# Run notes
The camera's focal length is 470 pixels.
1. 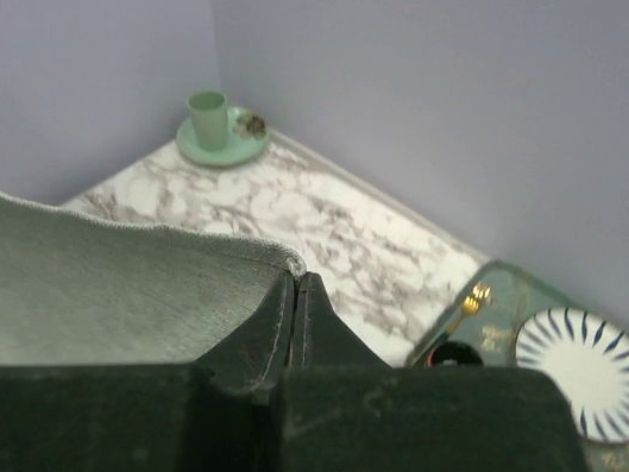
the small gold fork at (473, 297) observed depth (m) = 0.761
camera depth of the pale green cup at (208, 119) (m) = 0.908
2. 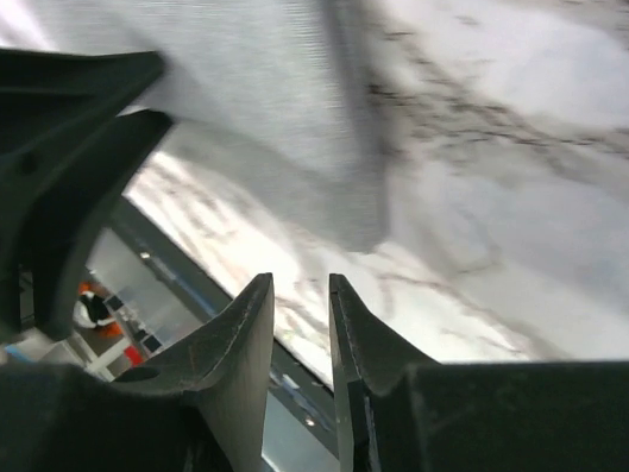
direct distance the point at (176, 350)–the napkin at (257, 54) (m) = 0.114
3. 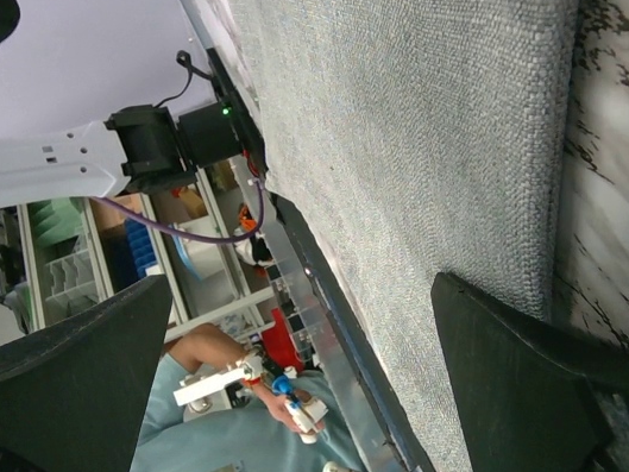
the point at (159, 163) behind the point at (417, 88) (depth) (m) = 0.357
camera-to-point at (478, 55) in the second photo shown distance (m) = 0.110
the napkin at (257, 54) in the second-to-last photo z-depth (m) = 0.164
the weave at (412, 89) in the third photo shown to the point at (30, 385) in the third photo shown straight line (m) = 0.103
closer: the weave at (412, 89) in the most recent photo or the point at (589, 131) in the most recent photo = point at (589, 131) in the most recent photo
